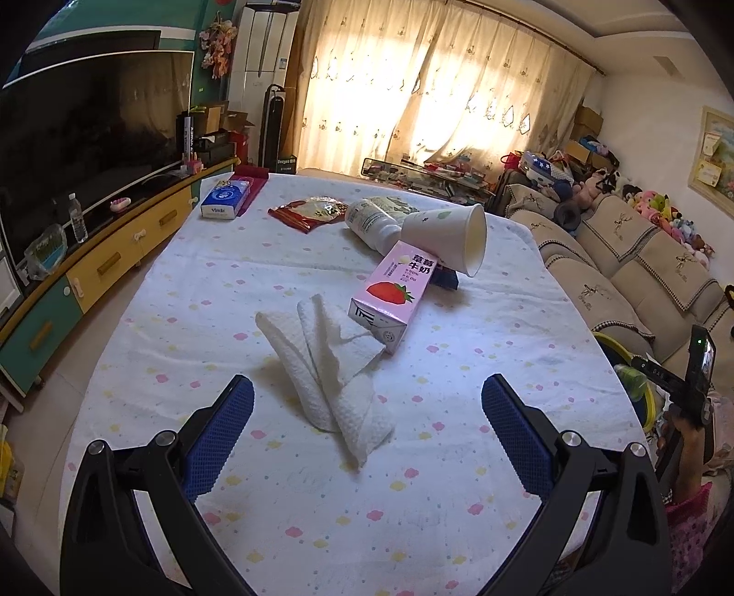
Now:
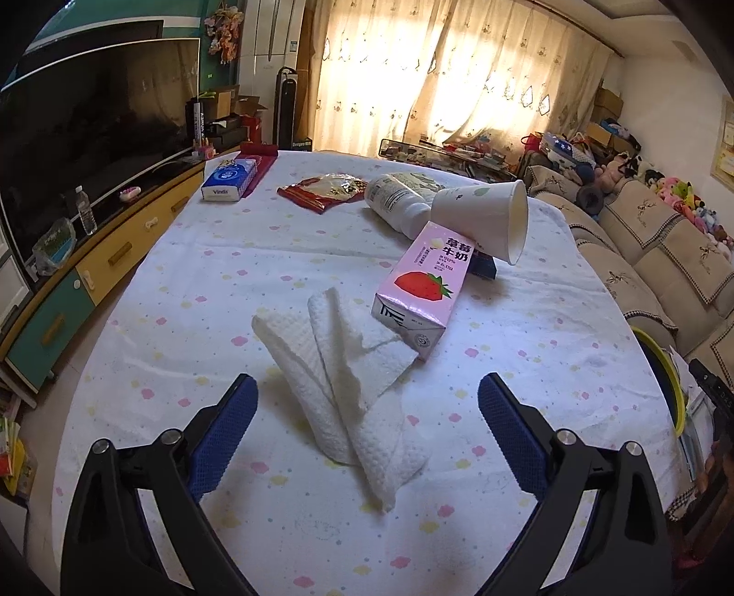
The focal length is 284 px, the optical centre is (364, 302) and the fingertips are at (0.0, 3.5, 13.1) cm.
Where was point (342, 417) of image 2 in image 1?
[325, 392]
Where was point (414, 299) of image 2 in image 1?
[381, 303]
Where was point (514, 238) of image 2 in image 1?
[471, 254]
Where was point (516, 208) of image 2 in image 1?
[473, 229]
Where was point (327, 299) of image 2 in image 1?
[313, 303]
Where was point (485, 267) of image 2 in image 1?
[447, 279]
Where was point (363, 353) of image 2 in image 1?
[341, 342]
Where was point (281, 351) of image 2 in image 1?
[279, 339]
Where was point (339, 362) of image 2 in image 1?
[322, 350]
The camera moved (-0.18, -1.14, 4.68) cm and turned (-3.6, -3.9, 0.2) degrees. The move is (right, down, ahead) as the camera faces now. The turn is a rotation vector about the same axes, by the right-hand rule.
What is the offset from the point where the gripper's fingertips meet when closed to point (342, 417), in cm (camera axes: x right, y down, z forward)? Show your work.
Same point in image 1: (325, 392)
Lens distortion: small
With the camera's turn undone = (325, 392) rotated by (3.6, 3.9, -0.2) degrees = (345, 372)
Disparity in y = 372 − 417 = -45 px
Pixels from centre = 372 − 302 = 70 px
Depth = (focal length × move down − pixels from centre × move ahead) ÷ disparity = (284 × (-1.14) − 70 × 4.68) ÷ (-45) = (-323.76 − 327.6) ÷ (-45) = -651.36 ÷ (-45) = 14.5 cm
Right of the camera ≈ -1.2 cm
Down from the camera ≈ 6.3 cm
From the fingertips = (right, down, depth) − fingertips = (-1.2, 6.3, 14.5) − (0.0, 3.5, 13.1) = (-1.2, 2.8, 1.4) cm
Between the fingers? no
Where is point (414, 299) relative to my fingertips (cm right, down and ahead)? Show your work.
Same point in image 1: (381, 303)
Lens distortion: small
With the camera's turn undone = (381, 303) rotated by (3.6, 3.9, -0.2) degrees = (401, 285)
Disparity in y = 285 − 299 = -14 px
Pixels from centre = 285 − 302 = -17 px
Depth = (focal length × move down − pixels from centre × move ahead) ÷ disparity = (284 × (-1.14) − (-17) × 4.68) ÷ (-14) = (-323.76 − (-79.56)) ÷ (-14) = -244.2 ÷ (-14) = 17.4 cm
Right of the camera = (x − centre x) × depth ÷ focal length = (414 − 364) × 17.4 ÷ 284 = 3.1 cm
Down from the camera = (y − centre y) × depth ÷ focal length = (299 − 302) × 17.4 ÷ 284 = -0.2 cm
From the fingertips = (right, down, depth) − fingertips = (3.1, -0.2, 17.4) − (0.0, 3.5, 13.1) = (3.1, -3.7, 4.3) cm
Between the fingers? no
